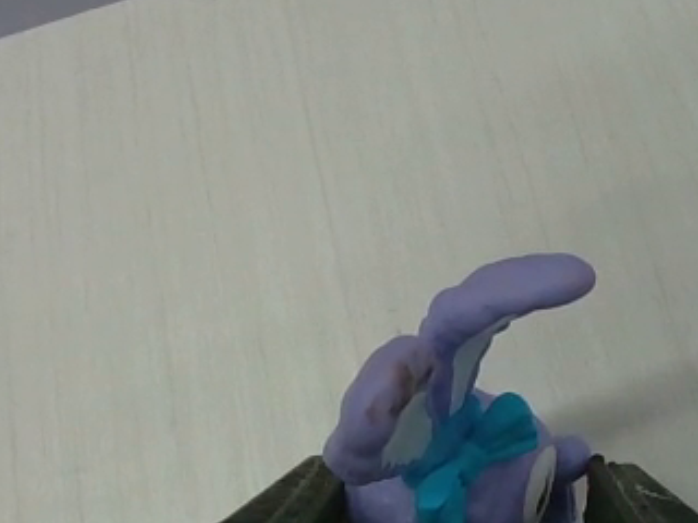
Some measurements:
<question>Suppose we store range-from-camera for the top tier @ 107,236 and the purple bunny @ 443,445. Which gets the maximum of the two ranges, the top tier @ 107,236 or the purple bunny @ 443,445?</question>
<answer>the top tier</answer>
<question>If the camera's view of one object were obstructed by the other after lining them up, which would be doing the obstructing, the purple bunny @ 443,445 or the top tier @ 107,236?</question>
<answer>the purple bunny</answer>
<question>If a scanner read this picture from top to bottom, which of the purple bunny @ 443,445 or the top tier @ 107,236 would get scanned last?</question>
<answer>the purple bunny</answer>
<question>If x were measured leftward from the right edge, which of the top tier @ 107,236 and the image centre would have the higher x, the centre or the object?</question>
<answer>the object</answer>
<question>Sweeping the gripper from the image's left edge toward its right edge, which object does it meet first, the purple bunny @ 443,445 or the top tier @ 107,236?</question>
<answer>the top tier</answer>
